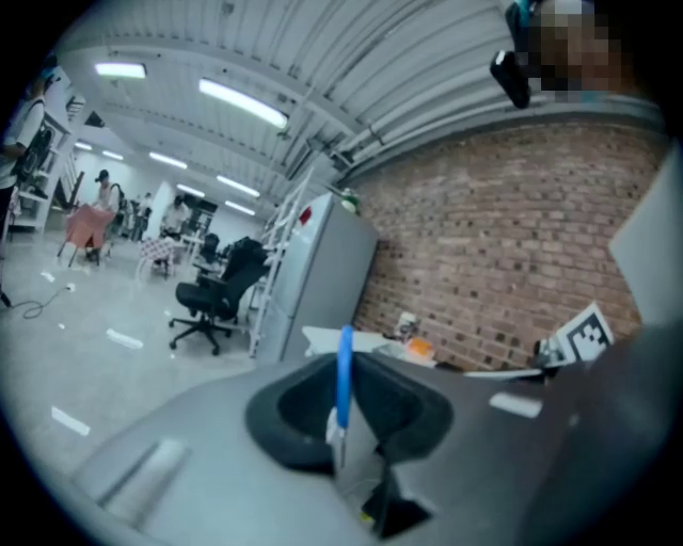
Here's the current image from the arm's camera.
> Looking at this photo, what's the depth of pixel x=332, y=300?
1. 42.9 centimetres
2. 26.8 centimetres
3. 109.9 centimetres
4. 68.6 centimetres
3.
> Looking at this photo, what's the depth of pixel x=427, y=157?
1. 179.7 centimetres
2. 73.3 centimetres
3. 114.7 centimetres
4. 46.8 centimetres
3.
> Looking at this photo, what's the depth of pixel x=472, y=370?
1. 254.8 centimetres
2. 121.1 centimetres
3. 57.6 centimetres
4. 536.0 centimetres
3.
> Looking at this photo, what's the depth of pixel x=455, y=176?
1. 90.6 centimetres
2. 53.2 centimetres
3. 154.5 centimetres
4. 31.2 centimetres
1.
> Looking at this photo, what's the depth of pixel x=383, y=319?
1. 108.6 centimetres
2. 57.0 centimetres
1.
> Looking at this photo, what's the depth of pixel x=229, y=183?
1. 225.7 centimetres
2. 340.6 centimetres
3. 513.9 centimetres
2.
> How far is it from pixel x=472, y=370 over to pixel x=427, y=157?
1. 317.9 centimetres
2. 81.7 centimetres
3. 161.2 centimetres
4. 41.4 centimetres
3.
